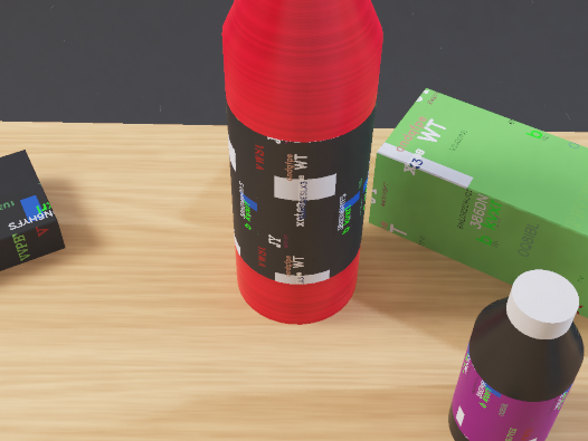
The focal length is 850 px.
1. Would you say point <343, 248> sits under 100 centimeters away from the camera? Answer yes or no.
yes
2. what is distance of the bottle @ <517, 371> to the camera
Roughly 39.2 centimeters from the viewpoint.
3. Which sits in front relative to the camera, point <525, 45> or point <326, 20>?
Point <326, 20>, it seems.
